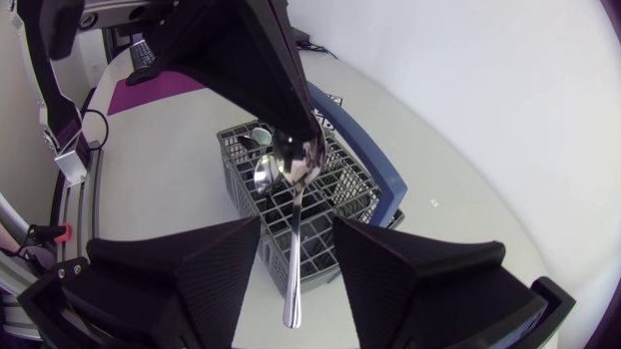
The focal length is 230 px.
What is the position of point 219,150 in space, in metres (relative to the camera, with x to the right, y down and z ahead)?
(-0.181, -0.047, 0.424)

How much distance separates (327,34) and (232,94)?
989mm

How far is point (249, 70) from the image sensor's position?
0.346ft

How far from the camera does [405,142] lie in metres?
0.56

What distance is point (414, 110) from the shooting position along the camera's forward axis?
0.70 meters

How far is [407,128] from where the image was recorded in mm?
612

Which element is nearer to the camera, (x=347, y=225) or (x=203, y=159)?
(x=347, y=225)

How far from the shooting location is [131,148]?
14.83 inches

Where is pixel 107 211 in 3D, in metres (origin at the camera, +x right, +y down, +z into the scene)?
(-0.353, 0.073, 0.275)

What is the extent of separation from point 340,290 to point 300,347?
0.10 m

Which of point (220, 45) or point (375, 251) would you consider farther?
point (220, 45)

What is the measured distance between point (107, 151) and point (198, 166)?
0.25 meters

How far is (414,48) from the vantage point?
1.962 ft

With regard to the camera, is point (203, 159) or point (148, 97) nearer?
point (203, 159)

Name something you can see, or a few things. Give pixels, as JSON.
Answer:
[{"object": "metal spoon", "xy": [293, 263]}]

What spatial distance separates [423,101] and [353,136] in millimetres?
630

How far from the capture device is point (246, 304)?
253 mm

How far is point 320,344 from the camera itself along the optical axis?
0.766 feet
